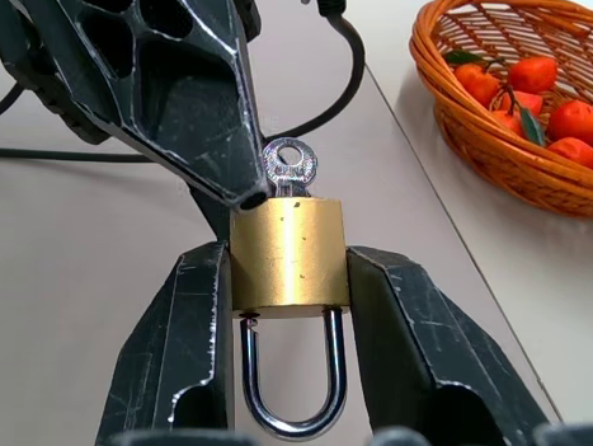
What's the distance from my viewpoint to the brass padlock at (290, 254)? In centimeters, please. 9.2 cm
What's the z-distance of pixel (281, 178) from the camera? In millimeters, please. 96 mm
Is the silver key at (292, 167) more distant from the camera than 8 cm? yes
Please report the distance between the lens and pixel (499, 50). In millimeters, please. 510 mm
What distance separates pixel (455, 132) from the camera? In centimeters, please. 41.8 cm
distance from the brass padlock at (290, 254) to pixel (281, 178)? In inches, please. 0.6 in
